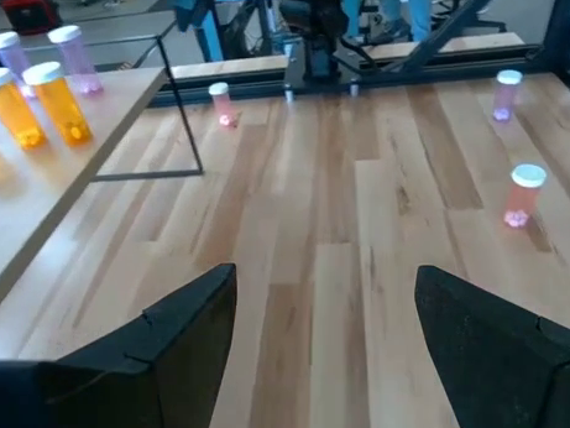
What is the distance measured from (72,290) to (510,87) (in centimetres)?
56.7

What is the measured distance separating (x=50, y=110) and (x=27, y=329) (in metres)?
0.22

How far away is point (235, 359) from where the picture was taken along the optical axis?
33.6cm

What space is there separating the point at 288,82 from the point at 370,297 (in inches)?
16.88

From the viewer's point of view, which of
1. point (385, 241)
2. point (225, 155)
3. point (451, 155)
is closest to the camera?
point (385, 241)

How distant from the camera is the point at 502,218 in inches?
15.84

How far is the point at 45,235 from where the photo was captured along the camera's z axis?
0.876 feet

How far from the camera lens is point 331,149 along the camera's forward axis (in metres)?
0.54

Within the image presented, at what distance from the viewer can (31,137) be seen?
13.51 inches

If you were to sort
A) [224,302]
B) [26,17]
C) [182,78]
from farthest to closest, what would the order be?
[26,17], [182,78], [224,302]

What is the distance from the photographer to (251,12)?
2405 millimetres

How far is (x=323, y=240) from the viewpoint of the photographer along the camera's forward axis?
16.53 inches

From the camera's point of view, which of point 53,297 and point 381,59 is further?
point 381,59

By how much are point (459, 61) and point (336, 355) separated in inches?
21.59

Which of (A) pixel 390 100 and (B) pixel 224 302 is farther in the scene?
(A) pixel 390 100

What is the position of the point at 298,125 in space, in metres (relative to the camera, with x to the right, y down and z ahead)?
(0.021, -0.132, 0.599)

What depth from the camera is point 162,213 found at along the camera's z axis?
1.618 feet

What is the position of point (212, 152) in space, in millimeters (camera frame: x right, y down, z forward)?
(-105, -88, 581)

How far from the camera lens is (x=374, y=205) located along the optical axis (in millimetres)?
447

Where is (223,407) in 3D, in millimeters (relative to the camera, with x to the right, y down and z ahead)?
(-47, 149, 308)

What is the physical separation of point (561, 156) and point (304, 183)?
30.6 centimetres

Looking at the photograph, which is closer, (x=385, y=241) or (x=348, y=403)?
(x=348, y=403)

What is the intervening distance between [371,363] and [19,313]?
13.81 inches
